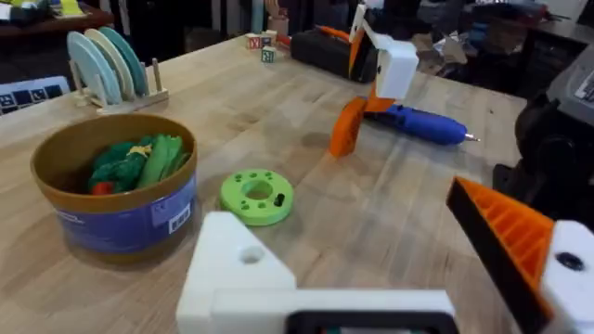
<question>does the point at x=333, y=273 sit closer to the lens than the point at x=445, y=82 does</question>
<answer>yes</answer>
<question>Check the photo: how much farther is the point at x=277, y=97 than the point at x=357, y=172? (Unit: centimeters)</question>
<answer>18.0 cm</answer>
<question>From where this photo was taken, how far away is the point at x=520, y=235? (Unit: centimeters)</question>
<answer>12.5 cm</answer>
